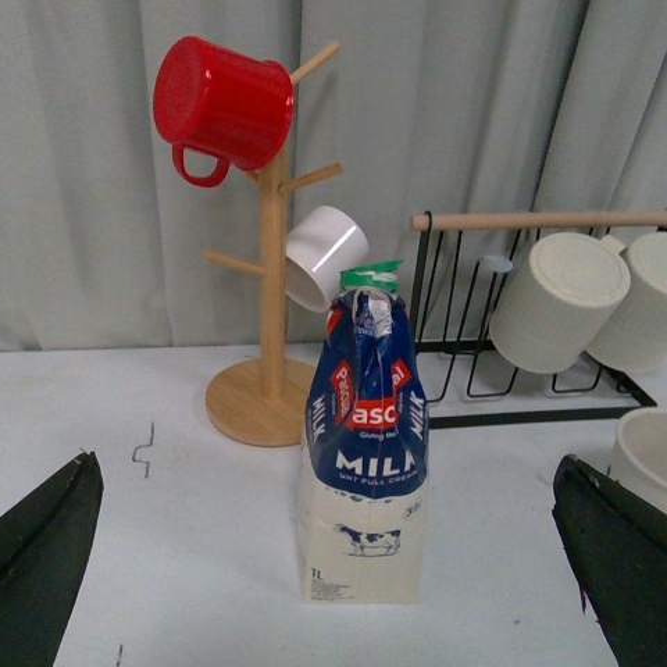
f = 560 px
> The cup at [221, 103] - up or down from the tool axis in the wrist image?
up
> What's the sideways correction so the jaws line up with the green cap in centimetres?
right by 4.9 cm
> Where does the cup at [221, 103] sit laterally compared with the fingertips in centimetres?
left by 3.6 cm
